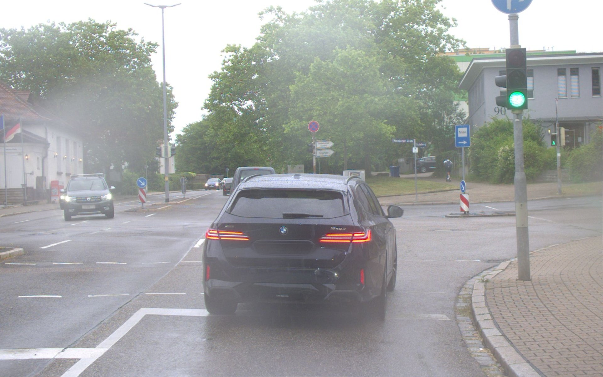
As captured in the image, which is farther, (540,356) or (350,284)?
(350,284)

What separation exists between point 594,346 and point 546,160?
2163 inches

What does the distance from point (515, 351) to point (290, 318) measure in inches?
87.1

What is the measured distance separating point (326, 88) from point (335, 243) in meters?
53.0

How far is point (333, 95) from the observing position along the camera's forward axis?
61699 millimetres

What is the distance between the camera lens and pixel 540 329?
9937mm

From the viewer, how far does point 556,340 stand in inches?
367

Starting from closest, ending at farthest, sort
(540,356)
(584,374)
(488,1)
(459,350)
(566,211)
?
1. (584,374)
2. (540,356)
3. (459,350)
4. (488,1)
5. (566,211)

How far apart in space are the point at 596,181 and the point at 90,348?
52.6 m

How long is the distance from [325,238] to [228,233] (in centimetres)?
93

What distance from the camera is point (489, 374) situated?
26.9ft

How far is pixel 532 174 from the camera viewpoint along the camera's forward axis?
62010mm

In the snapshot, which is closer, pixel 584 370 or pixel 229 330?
pixel 584 370

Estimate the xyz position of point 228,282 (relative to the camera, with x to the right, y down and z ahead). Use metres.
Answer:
(-0.67, 0.92, 10.15)

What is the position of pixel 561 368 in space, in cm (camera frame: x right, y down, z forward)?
(195, 136, 804)

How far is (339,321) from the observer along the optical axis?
9.98 metres

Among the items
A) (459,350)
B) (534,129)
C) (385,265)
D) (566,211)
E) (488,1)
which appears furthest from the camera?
(534,129)

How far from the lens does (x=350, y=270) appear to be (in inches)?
395

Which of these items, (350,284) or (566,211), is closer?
(350,284)

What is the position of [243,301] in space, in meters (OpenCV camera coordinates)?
(-0.53, 1.09, 10.10)

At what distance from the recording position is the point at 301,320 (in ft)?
33.3

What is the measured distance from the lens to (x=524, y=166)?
62294 mm

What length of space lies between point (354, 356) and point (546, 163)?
5426 cm
